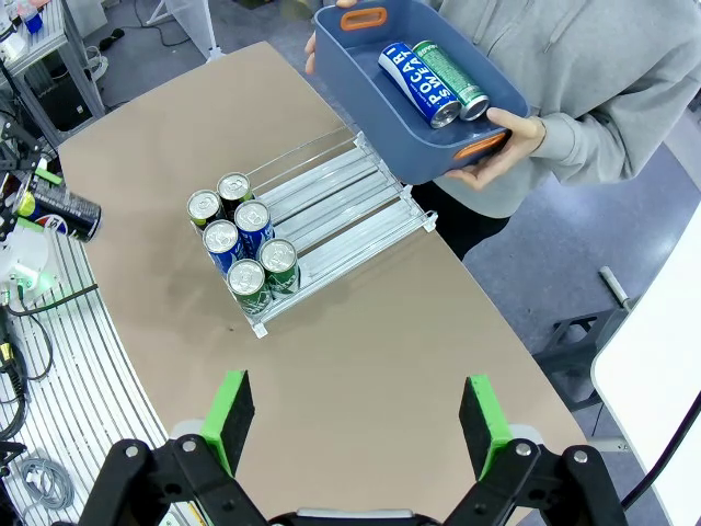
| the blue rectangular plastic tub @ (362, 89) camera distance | 450 millimetres |
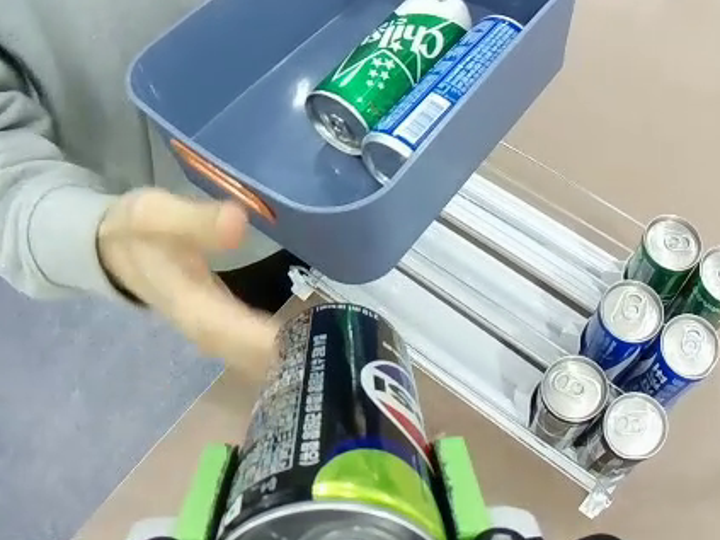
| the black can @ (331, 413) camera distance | 131 millimetres |
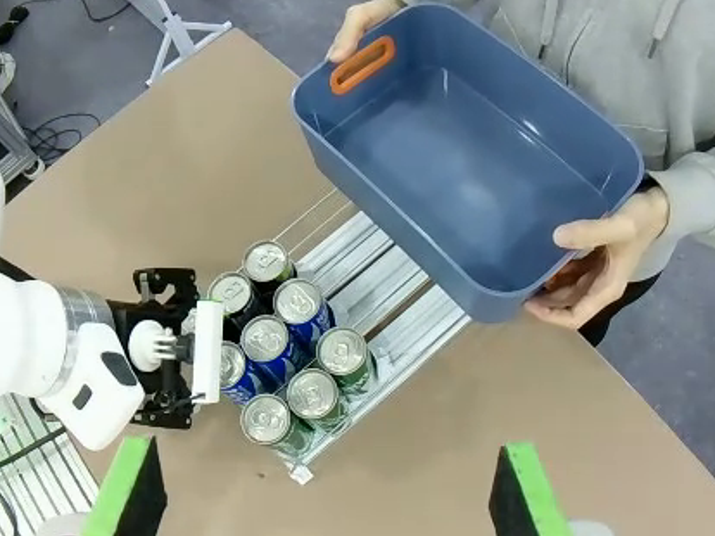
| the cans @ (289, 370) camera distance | 680 millimetres |
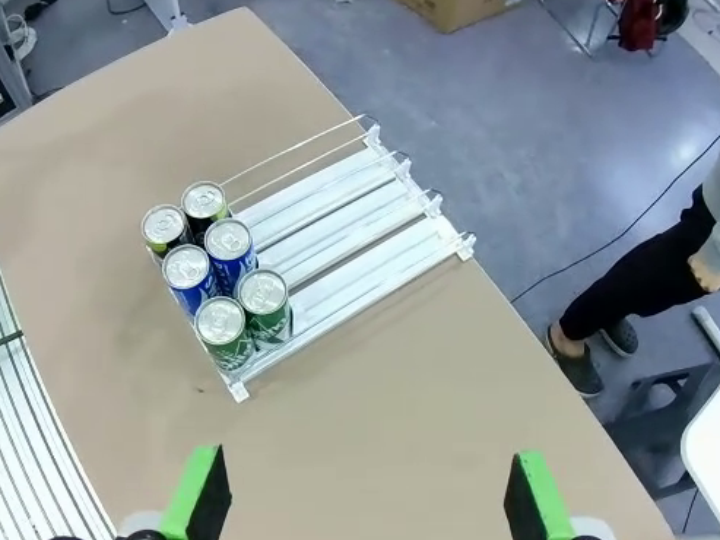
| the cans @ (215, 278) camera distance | 578 millimetres |
